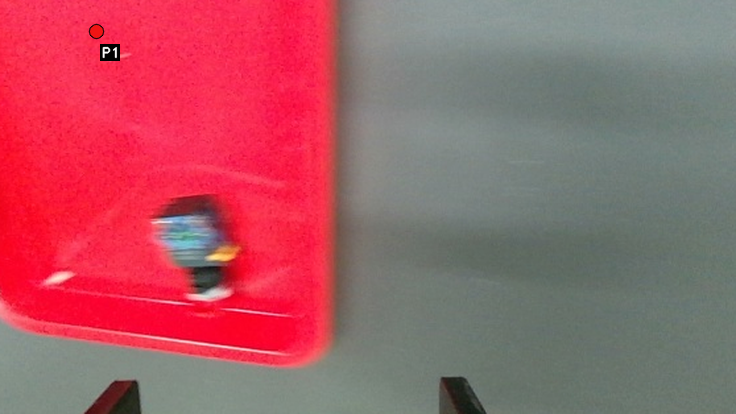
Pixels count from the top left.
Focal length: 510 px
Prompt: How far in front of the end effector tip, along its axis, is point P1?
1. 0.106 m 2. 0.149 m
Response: 2. 0.149 m

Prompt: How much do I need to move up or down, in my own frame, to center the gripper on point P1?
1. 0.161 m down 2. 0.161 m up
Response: 2. 0.161 m up

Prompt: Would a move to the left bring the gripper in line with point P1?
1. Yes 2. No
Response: 1. Yes

